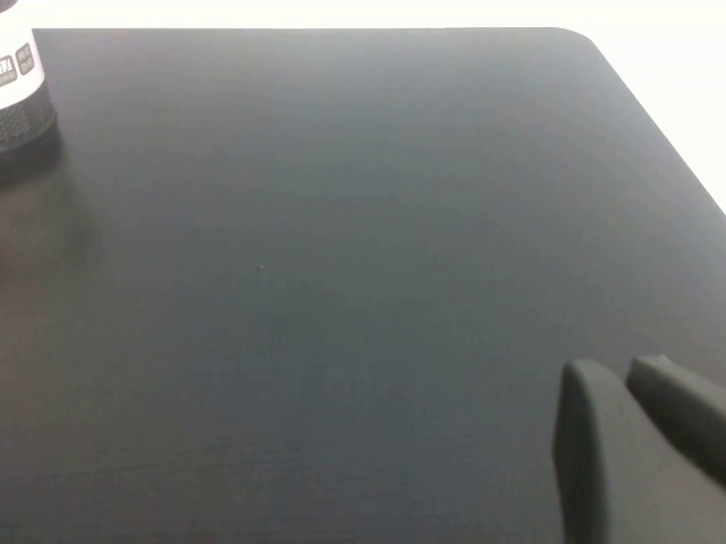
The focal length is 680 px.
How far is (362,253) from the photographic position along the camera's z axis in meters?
0.366

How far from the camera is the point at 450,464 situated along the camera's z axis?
0.866 feet

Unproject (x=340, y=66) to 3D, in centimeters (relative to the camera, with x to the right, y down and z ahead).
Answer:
(-1.0, -17.7, 56.7)

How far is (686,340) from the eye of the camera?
0.333 m

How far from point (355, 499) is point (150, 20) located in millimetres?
525

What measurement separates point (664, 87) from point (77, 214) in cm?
54.8

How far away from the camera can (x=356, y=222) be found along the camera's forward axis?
38.8cm

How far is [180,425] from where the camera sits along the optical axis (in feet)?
0.877

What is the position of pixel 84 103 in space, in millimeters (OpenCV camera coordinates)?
(-185, -121, 474)

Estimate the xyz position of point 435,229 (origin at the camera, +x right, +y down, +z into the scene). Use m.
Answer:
(0.047, -0.029, 0.389)

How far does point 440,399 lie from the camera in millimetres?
289

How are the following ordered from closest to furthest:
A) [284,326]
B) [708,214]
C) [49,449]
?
1. [49,449]
2. [284,326]
3. [708,214]

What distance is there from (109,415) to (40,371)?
39 mm

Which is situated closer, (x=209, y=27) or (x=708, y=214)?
(x=708, y=214)

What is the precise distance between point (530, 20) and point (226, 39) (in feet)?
1.038

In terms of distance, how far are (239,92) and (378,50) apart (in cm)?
15.4

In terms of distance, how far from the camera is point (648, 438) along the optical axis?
9.0cm

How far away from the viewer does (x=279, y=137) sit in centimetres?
46.0

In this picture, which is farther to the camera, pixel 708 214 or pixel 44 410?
pixel 708 214

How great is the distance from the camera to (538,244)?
15.18 inches

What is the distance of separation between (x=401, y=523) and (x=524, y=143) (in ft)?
1.052

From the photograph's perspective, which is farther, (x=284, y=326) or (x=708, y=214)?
(x=708, y=214)

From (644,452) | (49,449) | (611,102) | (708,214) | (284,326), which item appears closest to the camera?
(644,452)
